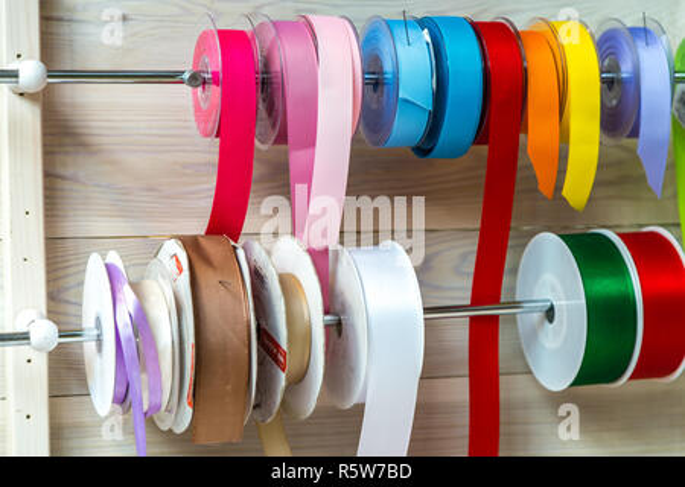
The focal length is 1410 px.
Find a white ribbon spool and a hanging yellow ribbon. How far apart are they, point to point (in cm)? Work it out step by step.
White ribbon spool: at (376, 344), depth: about 84.8 cm
Hanging yellow ribbon: at (580, 111), depth: about 90.2 cm
Offset in the image plane: about 19.5 cm
Depth offset = 90.2 - 84.8 = 5.4 cm
Straight-line distance = sqrt(offset in the image plane^2 + depth offset^2) = sqrt(19.5^2 + 5.4^2) = 20.2 cm
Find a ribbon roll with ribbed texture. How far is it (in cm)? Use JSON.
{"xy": [493, 229], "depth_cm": 92.8}
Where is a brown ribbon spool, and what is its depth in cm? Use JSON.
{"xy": [218, 340], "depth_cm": 83.7}
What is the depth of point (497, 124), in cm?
90.5
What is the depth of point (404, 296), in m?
0.858
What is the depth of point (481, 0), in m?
0.987
